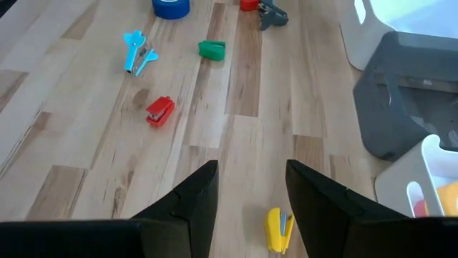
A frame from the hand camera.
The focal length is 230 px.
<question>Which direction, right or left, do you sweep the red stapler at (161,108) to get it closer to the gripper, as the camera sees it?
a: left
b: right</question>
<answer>b</answer>
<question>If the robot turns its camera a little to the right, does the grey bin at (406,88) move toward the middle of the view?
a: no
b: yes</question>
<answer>b</answer>
